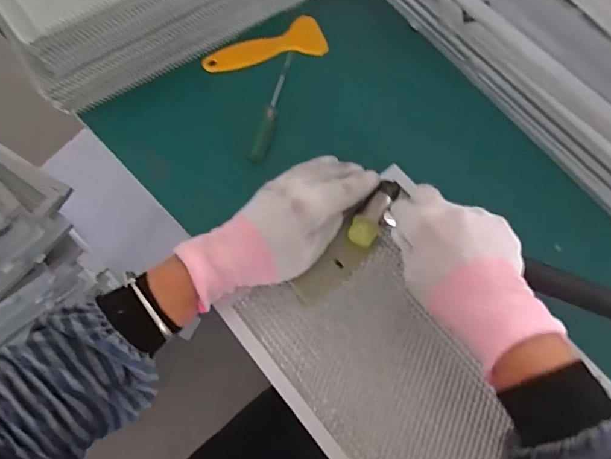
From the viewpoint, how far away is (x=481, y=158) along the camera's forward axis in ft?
1.641

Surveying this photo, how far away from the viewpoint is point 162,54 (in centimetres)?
46.3

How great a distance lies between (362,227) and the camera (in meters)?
0.382

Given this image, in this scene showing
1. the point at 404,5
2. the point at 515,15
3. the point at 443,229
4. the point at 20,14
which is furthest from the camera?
the point at 404,5

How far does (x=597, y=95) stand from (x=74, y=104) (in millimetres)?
497

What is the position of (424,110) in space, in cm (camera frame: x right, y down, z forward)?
(13.3, -13.1, 50.8)

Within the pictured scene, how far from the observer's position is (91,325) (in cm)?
30.7

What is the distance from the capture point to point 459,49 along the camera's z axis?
0.484 metres

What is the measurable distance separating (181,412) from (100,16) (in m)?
1.062

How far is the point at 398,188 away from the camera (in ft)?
1.330

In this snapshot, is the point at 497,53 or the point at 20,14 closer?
the point at 20,14

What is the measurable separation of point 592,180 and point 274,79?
32.7 centimetres

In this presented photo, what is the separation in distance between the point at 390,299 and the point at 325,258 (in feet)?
0.213

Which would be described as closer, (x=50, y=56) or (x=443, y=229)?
(x=443, y=229)

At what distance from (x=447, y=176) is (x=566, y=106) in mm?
131

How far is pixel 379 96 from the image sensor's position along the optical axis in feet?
1.653

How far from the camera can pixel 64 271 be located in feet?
1.878

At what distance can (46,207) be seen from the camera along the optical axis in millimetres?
507

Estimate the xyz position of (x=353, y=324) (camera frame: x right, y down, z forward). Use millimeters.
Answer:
(40, 79, 381)

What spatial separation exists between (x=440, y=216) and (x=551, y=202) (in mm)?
224

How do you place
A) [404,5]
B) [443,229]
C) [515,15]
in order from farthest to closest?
[404,5] > [515,15] > [443,229]

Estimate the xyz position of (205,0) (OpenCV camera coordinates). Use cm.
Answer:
(-9.8, -22.5, 45.2)

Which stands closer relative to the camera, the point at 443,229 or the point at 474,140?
the point at 443,229
